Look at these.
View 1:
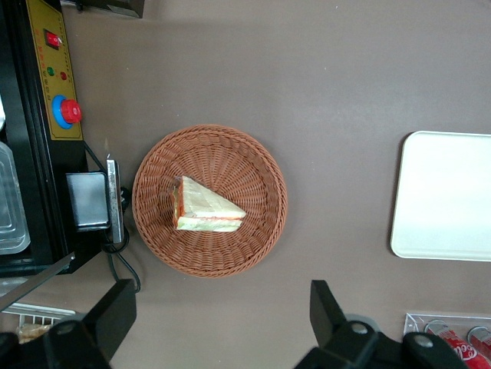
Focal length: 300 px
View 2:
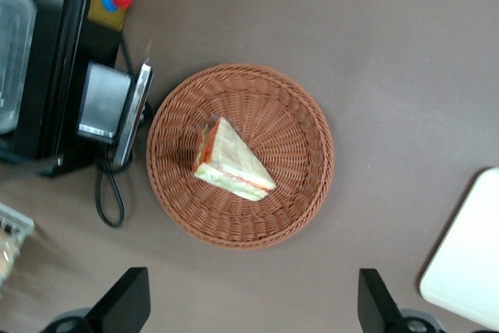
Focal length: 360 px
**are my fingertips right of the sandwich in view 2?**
yes

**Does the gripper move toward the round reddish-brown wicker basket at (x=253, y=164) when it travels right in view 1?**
yes

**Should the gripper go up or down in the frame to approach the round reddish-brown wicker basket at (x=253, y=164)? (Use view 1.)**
up

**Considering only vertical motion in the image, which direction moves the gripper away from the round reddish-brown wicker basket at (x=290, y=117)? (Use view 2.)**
down

